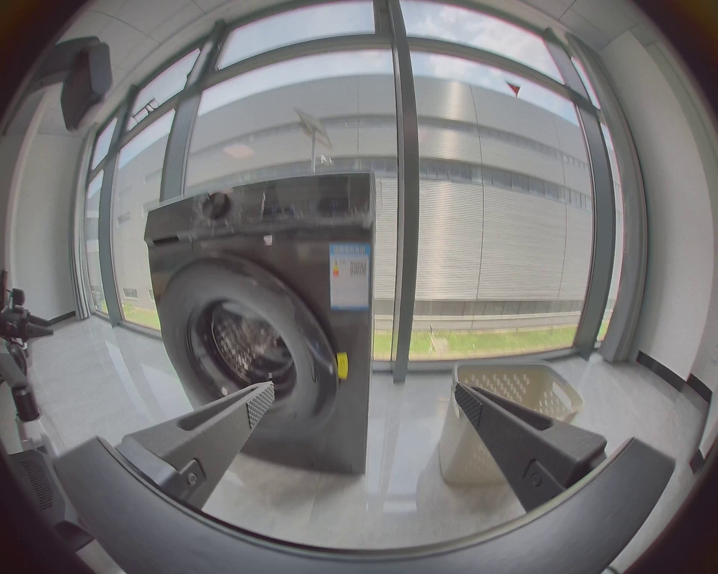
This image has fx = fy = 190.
Question: Tell me the distance from the viewpoint to pixel 324,178.
(A) 11.6 inches (B) 23.2 inches (C) 46.3 inches (D) 5.8 inches
Answer: (A)

Question: How far off is pixel 441,366 from whoever took this picture?
(A) 40.5 inches (B) 11.8 inches (C) 21.9 inches
Answer: (A)

Question: For this image, determine the depth of pixel 424,356.
(A) 88.2 inches (B) 41.8 inches (C) 9.4 inches (D) 19.8 inches
Answer: (B)

Question: Let me check the distance from pixel 321,187 to pixel 475,222.
(A) 34.4 inches (B) 19.0 inches
Answer: (A)

Question: Can you tell how far pixel 467,306 is from the camera?
(A) 38.3 inches (B) 314.1 inches (C) 77.2 inches (D) 155.8 inches
Answer: (A)

Question: How much distance separates the camera from pixel 475,222?
(A) 101.7 inches (B) 58.8 inches (C) 33.9 inches (D) 176.2 inches
Answer: (C)

